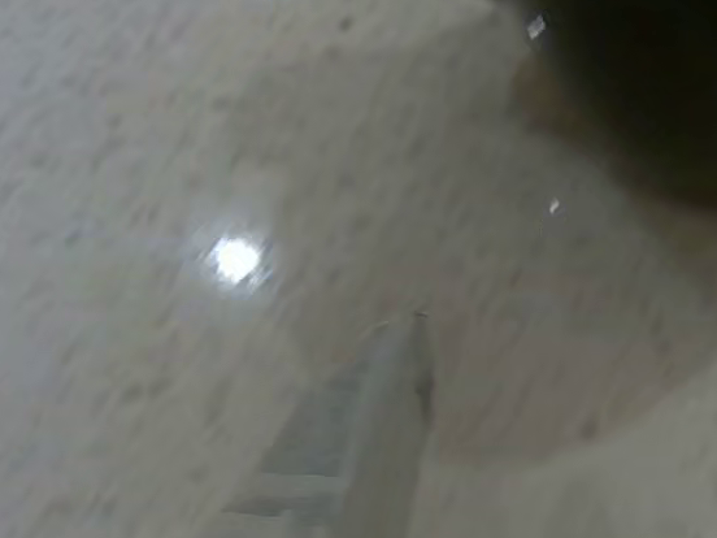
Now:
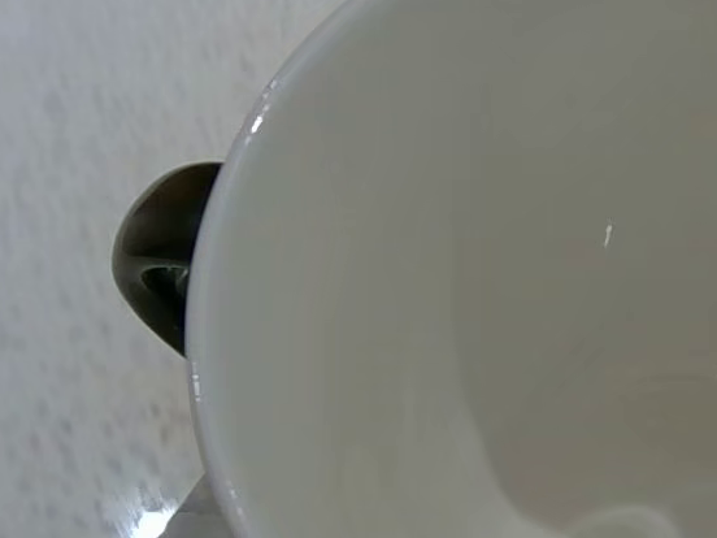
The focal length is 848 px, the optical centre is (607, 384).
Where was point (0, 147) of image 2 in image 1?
out of view
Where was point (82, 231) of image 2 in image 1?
out of view
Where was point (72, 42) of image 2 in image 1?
out of view
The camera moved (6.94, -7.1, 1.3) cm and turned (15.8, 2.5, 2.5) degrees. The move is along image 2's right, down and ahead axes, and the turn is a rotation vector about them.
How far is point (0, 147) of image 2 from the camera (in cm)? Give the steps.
Same point in image 1: out of view, so can't triangulate
Estimated depth: about 26.8 cm
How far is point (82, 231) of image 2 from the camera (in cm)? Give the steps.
Same point in image 1: out of view, so can't triangulate
Estimated depth: about 25.0 cm
